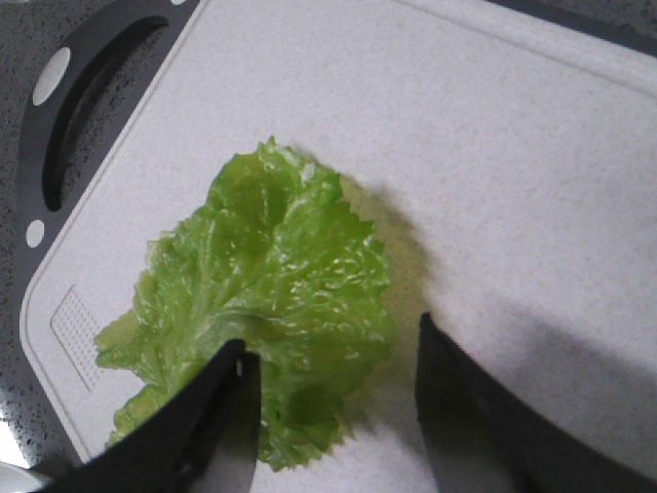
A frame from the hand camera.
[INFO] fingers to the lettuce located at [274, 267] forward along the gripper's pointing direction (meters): 0.050
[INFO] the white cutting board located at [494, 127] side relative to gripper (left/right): right
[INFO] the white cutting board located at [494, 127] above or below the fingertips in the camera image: above
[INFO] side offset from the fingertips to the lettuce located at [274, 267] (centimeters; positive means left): 2.0
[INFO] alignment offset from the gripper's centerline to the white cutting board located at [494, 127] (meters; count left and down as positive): -0.049, -0.046
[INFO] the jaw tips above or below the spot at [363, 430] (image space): above
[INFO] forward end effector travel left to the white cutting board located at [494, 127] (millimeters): 63
